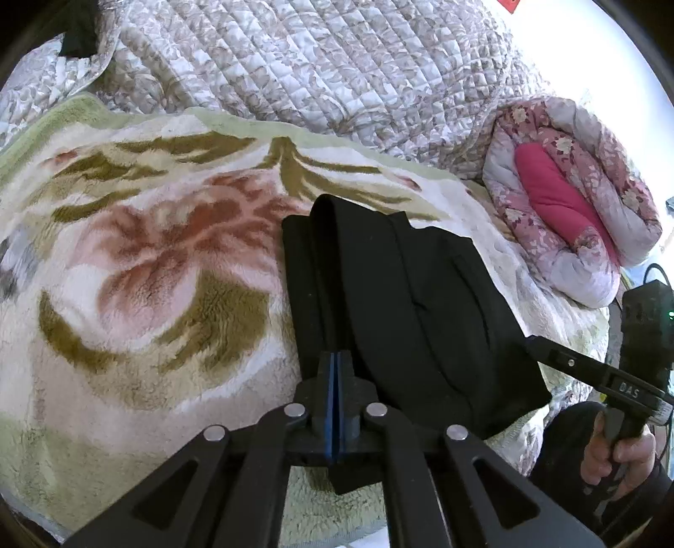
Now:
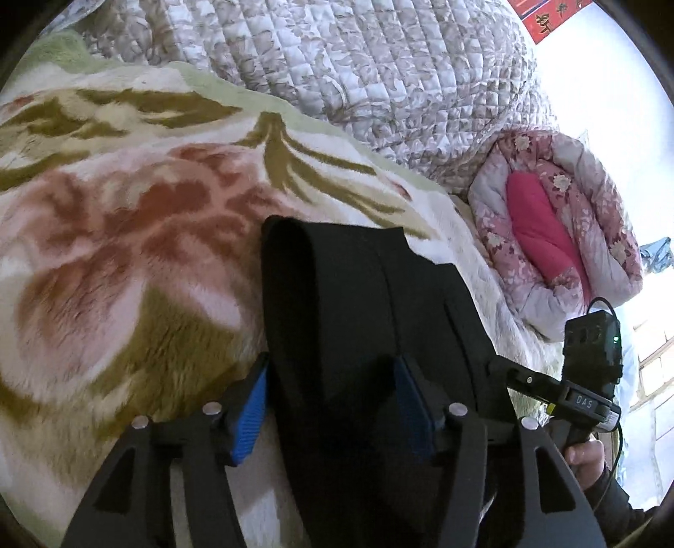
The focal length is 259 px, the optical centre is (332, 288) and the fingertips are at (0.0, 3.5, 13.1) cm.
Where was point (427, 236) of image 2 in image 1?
[436, 218]
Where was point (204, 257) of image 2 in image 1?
[240, 248]
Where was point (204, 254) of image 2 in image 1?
[240, 246]
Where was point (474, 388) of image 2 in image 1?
[489, 345]
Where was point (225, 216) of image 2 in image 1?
[253, 221]
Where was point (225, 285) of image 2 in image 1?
[257, 264]
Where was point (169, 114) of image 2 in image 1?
[196, 152]
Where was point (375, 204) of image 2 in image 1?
[382, 198]
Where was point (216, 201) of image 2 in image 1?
[245, 211]
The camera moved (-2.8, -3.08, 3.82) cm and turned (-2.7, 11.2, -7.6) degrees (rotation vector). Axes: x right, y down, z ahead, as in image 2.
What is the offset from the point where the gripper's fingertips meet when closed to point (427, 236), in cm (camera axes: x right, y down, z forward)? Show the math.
Same point in image 1: (436, 218)
Lens distortion: too large to triangulate
Estimated depth ≈ 28.9 cm
Right of the camera ≈ 11.3 cm
Down from the camera ≈ -6.2 cm
Offset = (right, down, depth) - fingertips = (11.3, -6.2, 28.9) - (0.0, 3.5, 13.1) = (11.3, -9.7, 15.8) cm
Would closing now pinch that exact spot? no
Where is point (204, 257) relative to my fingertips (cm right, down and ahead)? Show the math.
Same point in image 1: (240, 248)
Lens distortion: small
Without the rotation = (240, 248) rotated by (2.7, -11.2, 7.6) degrees = (185, 214)
Shift in y = 214 - 257 = -43 px
Pixels from centre = 214 - 288 = -74 px
Depth = (focal length · move down - pixels from centre · move ahead) / shift = (259 · (-3.08) - (-74) · 3.82) / (-43) = (-797.72 - (-282.68)) / (-43) = -515.04 / (-43) = 12.0 cm
Right of the camera ≈ -6.6 cm
Down from the camera ≈ -1.6 cm
Offset = (right, down, depth) - fingertips = (-6.6, -1.6, 12.0) - (0.0, 3.5, 13.1) = (-6.6, -5.1, -1.1) cm
Would closing now pinch that exact spot? no
